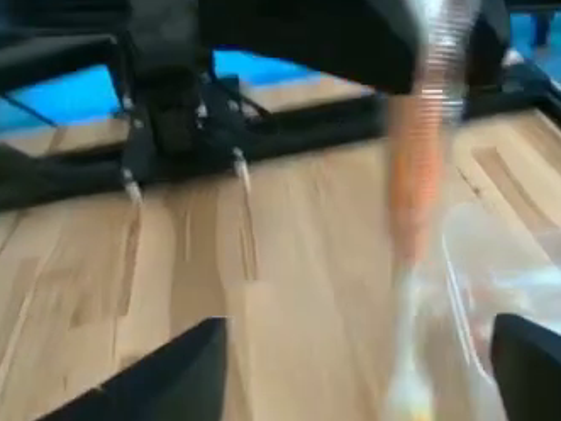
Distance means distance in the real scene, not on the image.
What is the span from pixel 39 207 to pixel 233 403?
13.04 inches

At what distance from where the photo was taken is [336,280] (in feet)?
1.317

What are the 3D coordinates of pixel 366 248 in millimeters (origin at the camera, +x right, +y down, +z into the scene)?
(68, 30, 426)

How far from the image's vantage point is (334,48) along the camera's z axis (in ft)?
0.372

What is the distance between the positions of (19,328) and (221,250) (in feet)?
0.529

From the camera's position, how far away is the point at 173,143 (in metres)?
0.545

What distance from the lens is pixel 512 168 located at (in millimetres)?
479

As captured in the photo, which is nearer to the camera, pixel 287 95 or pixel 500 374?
pixel 500 374

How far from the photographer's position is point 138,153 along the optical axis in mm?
559

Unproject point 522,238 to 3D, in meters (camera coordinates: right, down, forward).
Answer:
(0.184, 0.021, 0.403)

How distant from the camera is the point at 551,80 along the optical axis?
559mm

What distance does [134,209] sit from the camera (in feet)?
1.728

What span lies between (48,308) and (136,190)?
0.482 ft

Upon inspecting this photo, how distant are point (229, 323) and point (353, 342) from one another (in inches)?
3.52

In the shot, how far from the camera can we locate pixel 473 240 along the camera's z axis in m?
0.311

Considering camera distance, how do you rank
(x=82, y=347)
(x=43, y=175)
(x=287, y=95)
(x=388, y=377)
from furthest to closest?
(x=287, y=95) → (x=43, y=175) → (x=82, y=347) → (x=388, y=377)

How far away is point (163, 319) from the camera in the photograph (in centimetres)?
39.9

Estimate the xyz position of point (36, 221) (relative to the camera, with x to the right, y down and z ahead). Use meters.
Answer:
(-0.232, 0.011, 0.538)

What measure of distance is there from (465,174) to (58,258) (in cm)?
36.4

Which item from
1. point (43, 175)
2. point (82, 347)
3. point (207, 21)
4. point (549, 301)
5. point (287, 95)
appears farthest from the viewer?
point (287, 95)

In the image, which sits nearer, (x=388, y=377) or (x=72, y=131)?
(x=388, y=377)

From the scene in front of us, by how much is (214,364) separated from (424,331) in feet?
0.926

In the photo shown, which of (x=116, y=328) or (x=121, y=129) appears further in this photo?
(x=121, y=129)
